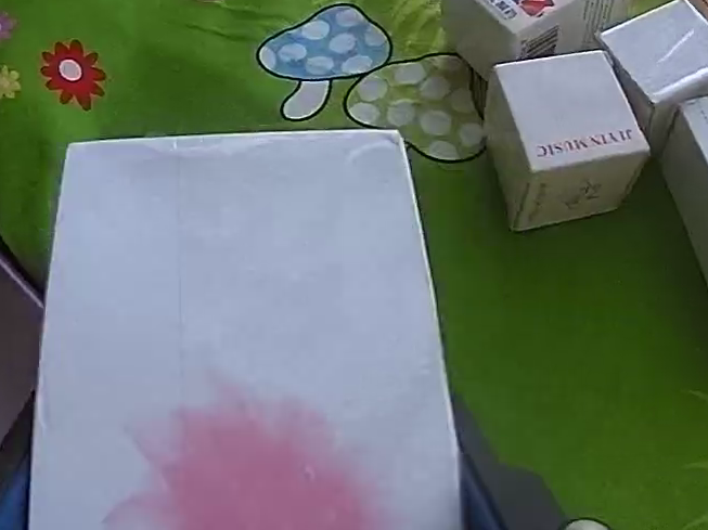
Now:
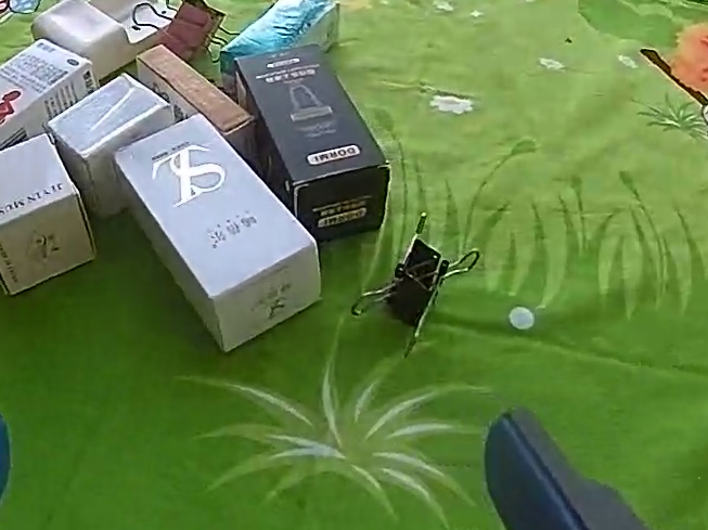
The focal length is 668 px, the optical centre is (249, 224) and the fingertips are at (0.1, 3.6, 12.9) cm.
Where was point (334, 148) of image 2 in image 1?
out of view
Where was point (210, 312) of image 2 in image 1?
out of view
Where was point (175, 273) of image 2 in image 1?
out of view
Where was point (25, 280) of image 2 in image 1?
[539, 220]
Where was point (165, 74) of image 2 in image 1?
out of view
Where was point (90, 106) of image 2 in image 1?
[649, 30]
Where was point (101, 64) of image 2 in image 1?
out of view
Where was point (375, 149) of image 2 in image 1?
out of view
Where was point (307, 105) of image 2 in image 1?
out of view
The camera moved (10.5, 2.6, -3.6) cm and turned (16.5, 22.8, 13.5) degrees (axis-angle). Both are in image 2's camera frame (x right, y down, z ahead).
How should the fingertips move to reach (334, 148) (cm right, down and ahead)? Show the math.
Match in image 1: out of view, so can't triangulate
Estimated depth ≈ 24.8 cm
Right of the camera = (x - centre x) · depth / focal length = (334 - 249) · 24.8 / 668 = 3.2 cm
Down from the camera = (y - centre y) · depth / focal length = (148 - 224) · 24.8 / 668 = -2.8 cm
Offset = (right, down, depth) - fingertips = (3.2, -2.8, 24.8) - (0.1, 3.6, 12.9) = (3.1, -6.4, 11.9) cm
Would closing now pinch that exact spot? no
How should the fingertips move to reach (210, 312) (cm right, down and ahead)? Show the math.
Match in image 1: out of view, so can't triangulate
Estimated depth ≈ 22.4 cm
Right of the camera = (x - centre x) · depth / focal length = (210 - 249) · 22.4 / 668 = -1.3 cm
Down from the camera = (y - centre y) · depth / focal length = (312 - 224) · 22.4 / 668 = 3.0 cm
Offset = (right, down, depth) - fingertips = (-1.3, 3.0, 22.4) - (0.1, 3.6, 12.9) = (-1.4, -0.6, 9.5) cm
Would closing now pinch that exact spot? no
